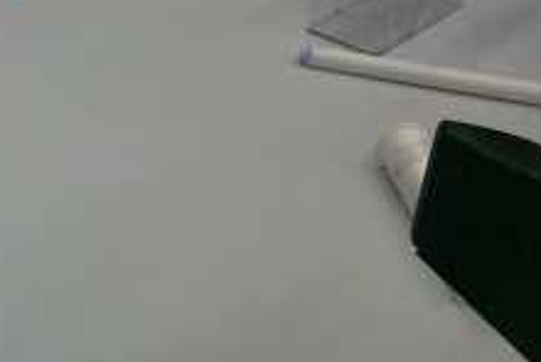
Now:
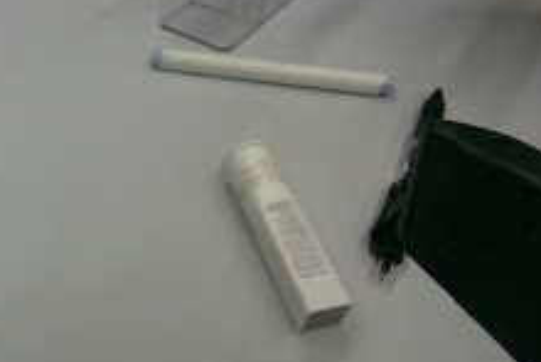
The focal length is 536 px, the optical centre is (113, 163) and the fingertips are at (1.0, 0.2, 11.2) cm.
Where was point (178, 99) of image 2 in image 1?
[325, 93]
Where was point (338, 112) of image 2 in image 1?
[498, 116]
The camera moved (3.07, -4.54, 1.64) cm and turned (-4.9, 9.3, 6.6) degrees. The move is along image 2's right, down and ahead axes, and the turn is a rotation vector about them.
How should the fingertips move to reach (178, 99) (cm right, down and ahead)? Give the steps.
Same point in image 1: (325, 93)
Lens distortion: small
Without the rotation = (325, 93) rotated by (4.9, -9.3, -6.6) degrees = (221, 32)
Shift in y = 32 − 99 = -67 px
Pixels from centre = 32 − 163 = -131 px
Depth = (focal length × move down − pixels from centre × move ahead) ÷ shift = (536 × (-4.54) − (-131) × 1.64) ÷ (-67) = (-2433.44 − (-214.84)) ÷ (-67) = -2218.6 ÷ (-67) = 33.1 cm
Right of the camera = (x − centre x) × depth ÷ focal length = (178 − 113) × 33.1 ÷ 536 = 4.0 cm
Down from the camera = (y − centre y) × depth ÷ focal length = (99 − 163) × 33.1 ÷ 536 = -4.0 cm
Offset = (right, down, depth) − fingertips = (4.0, -4.0, 33.1) − (1.0, 0.2, 11.2) = (3.0, -4.2, 21.9) cm
Would the fingertips close on that exact spot? no
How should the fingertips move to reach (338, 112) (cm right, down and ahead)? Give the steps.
Same point in image 1: (498, 116)
Lens distortion: small
Without the rotation = (498, 116) rotated by (4.9, -9.3, -6.6) degrees = (374, 40)
Shift in y = 40 − 112 = -72 px
Pixels from centre = 40 − 163 = -123 px
Depth = (focal length × move down − pixels from centre × move ahead) ÷ shift = (536 × (-4.54) − (-123) × 1.64) ÷ (-72) = (-2433.44 − (-201.72)) ÷ (-72) = -2231.72 ÷ (-72) = 31.0 cm
Right of the camera = (x − centre x) × depth ÷ focal length = (338 − 113) × 31.0 ÷ 536 = 13.0 cm
Down from the camera = (y − centre y) × depth ÷ focal length = (112 − 163) × 31.0 ÷ 536 = -2.9 cm
Offset = (right, down, depth) − fingertips = (13.0, -2.9, 31.0) − (1.0, 0.2, 11.2) = (12.0, -3.1, 19.8) cm
Would the fingertips close on that exact spot? no
